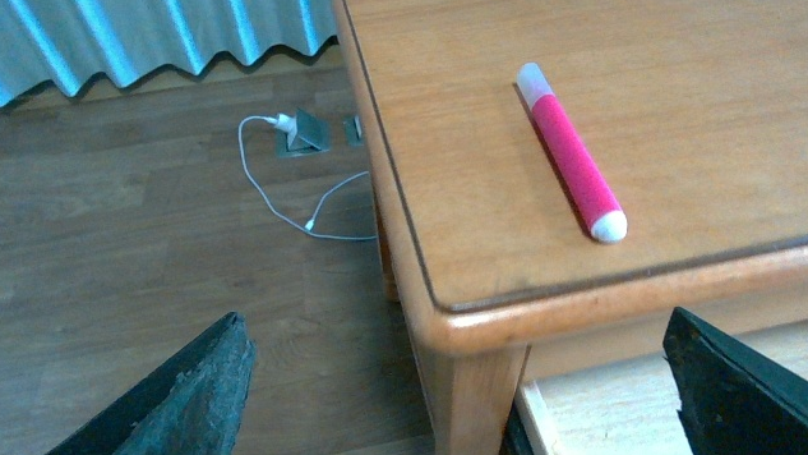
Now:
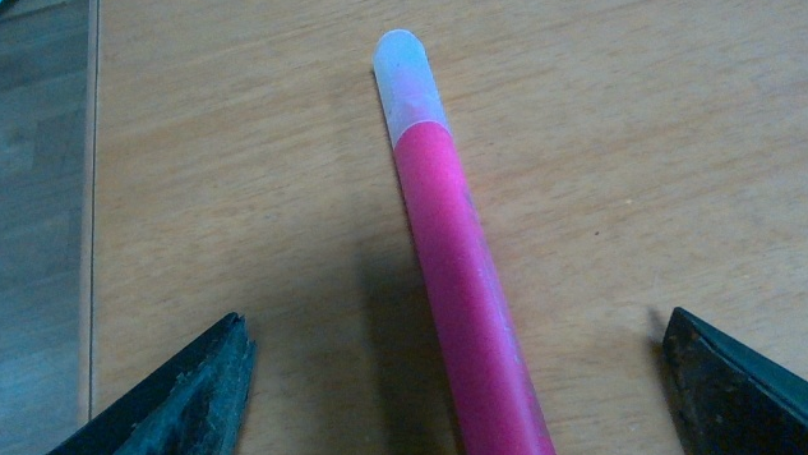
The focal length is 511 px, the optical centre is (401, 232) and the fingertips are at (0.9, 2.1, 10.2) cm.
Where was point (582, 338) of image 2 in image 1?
[620, 177]
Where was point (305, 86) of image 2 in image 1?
[479, 87]
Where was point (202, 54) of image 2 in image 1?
[422, 71]
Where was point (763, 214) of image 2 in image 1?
[703, 144]
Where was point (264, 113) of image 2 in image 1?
[460, 95]
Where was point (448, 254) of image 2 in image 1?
[562, 134]
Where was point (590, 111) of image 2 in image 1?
[622, 106]
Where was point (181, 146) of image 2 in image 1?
[421, 104]
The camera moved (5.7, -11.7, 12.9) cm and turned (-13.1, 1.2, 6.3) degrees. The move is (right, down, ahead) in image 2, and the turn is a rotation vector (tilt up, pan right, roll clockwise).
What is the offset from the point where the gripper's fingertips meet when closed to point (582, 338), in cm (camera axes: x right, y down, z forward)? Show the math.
In image 1: (620, 177)
Lens distortion: small
With the camera's turn undone = (620, 177) rotated by (13.1, -1.2, -6.3) degrees = (605, 30)
Shift in y = 30 - 338 = -308 px
Pixels from centre = 30 - 232 = -202 px
Depth = (focal length · move down - pixels from centre · move ahead) / shift = (511 · (-11.7) - (-202) · 12.9) / (-308) = (-5978.7 - (-2605.8)) / (-308) = -3372.9 / (-308) = 11.0 cm
Right of the camera = (x - centre x) · depth / focal length = (582 - 401) · 11.0 / 511 = 3.9 cm
Down from the camera = (y - centre y) · depth / focal length = (338 - 232) · 11.0 / 511 = 2.3 cm
Offset = (right, down, depth) - fingertips = (3.9, 2.3, 11.0) - (0.9, 2.1, 10.2) = (3.0, 0.2, 0.8) cm
Between the fingers? maybe
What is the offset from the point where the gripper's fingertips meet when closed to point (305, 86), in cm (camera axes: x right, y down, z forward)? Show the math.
In image 1: (479, 87)
Lens distortion: small
With the camera's turn undone = (479, 87) rotated by (13.1, -1.2, -6.3) degrees = (451, -58)
Shift in x = 451 - 305 = 146 px
Pixels from centre = 451 - 401 = 50 px
Depth = (focal length · move right - pixels from centre · move ahead) / shift = (511 · 5.7 - 50 · 12.9) / 146 = (2912.7 - 645) / 146 = 2267.7 / 146 = 15.5 cm
Right of the camera = (x - centre x) · depth / focal length = (305 - 401) · 15.5 / 511 = -2.9 cm
Down from the camera = (y - centre y) · depth / focal length = (86 - 232) · 15.5 / 511 = -4.4 cm
Offset = (right, down, depth) - fingertips = (-2.9, -4.4, 15.5) - (0.9, 2.1, 10.2) = (-3.8, -6.5, 5.3) cm
Between the fingers? no
